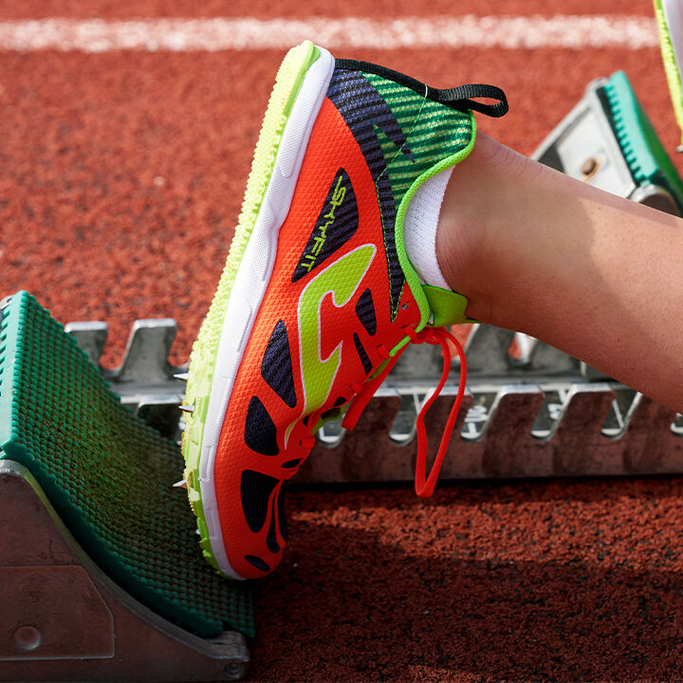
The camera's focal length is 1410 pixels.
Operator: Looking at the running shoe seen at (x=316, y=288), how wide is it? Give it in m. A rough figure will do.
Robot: approximately 0.11 metres
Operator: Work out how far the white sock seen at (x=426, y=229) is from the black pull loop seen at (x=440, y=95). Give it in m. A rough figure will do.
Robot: approximately 0.06 metres
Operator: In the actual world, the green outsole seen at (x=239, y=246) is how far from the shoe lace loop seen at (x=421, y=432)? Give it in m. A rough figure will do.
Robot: approximately 0.15 metres
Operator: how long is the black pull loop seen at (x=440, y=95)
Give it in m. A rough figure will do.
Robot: approximately 0.08 metres
